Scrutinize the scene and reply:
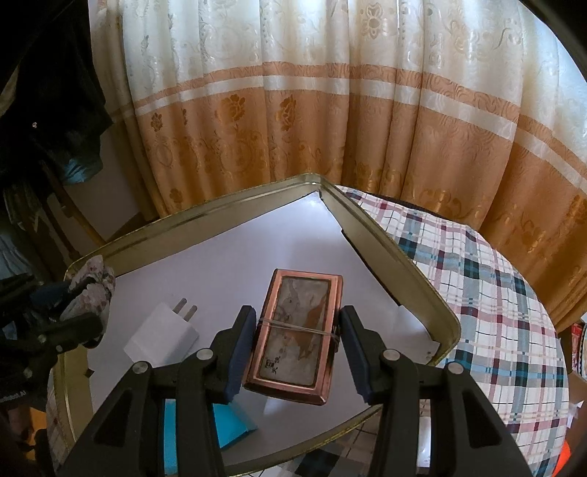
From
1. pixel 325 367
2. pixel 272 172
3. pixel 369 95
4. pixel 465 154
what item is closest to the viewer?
pixel 325 367

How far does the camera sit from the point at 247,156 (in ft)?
1.981

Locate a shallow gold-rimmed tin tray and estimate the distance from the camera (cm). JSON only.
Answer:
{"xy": [411, 264], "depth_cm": 14.4}

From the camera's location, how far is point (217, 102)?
18.21 inches

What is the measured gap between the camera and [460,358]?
0.135 metres

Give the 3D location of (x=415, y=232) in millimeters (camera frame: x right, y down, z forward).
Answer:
(134, -23, 229)

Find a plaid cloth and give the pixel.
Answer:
(495, 312)

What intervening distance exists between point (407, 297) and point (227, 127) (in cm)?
58.8

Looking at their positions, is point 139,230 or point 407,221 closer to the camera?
point 139,230

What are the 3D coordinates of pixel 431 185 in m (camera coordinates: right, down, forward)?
(0.258, -0.129, 0.363)

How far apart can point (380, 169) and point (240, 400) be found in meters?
0.452

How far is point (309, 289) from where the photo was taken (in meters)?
0.124

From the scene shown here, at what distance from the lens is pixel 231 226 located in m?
0.218

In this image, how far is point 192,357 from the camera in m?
0.073

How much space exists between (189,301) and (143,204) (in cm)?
124.1

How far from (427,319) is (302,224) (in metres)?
0.141

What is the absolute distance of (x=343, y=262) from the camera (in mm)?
196

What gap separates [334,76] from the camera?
32.1 cm

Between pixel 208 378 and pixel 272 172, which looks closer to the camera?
pixel 208 378

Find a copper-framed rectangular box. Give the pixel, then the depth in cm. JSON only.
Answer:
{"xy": [295, 334], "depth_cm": 10.7}

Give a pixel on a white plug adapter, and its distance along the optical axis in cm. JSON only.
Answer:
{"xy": [161, 338], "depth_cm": 13.0}
